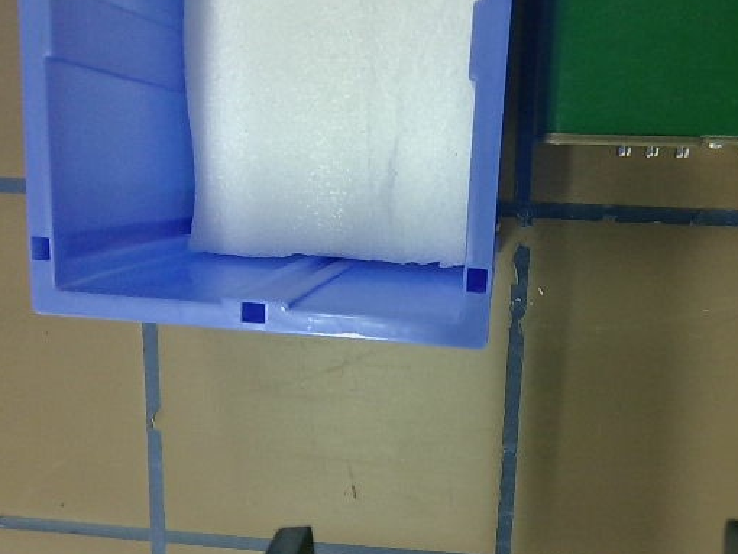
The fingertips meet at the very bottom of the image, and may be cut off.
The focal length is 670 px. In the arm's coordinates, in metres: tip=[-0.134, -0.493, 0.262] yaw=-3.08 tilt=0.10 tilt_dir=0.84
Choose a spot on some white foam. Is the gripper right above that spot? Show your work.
White foam: at (330, 87)
Spot straight below the gripper: (511, 318)
Error right in the picture ≈ -0.104 m
Error up in the picture ≈ 0.138 m
Picture right, in the arm's axes = (cos(yaw), sin(yaw)) = (cos(-3.08), sin(-3.08)) = (-0.998, -0.062)
Picture up, in the arm's axes = (-sin(yaw), cos(yaw)) = (0.062, -0.998)
Move = error right × picture right + error up × picture up = -0.104 × (-0.998, -0.062) + 0.138 × (0.062, -0.998) = (0.112, -0.131) m
New position = tip + move = (-0.134, -0.493) + (0.112, -0.131) = (-0.022, -0.624) m
Length of the move = √(0.112² + (-0.131)²) = 0.172 m
Lined up (within 0.02 m)? 0.172 ≥ 0.02, so no
